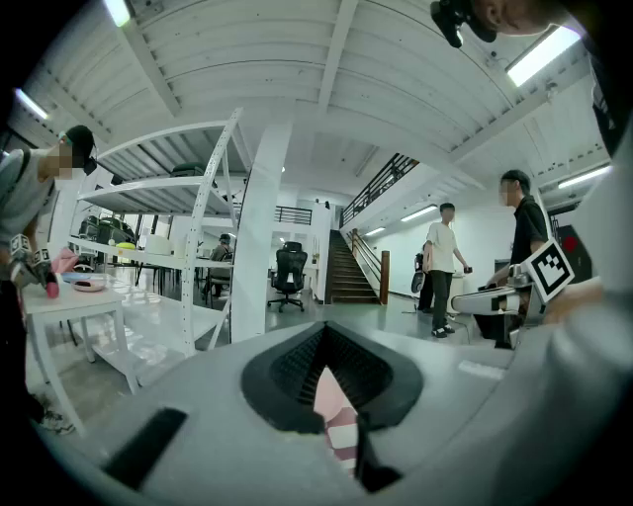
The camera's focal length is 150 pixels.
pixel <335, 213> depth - 8.04 meters
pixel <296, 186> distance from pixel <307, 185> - 0.60 meters
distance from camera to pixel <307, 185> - 7.45 meters
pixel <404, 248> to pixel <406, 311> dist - 2.45 meters
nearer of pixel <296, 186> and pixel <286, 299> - pixel <286, 299>
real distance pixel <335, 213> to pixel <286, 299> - 6.39 meters
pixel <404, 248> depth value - 4.46 meters
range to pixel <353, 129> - 1.43 meters
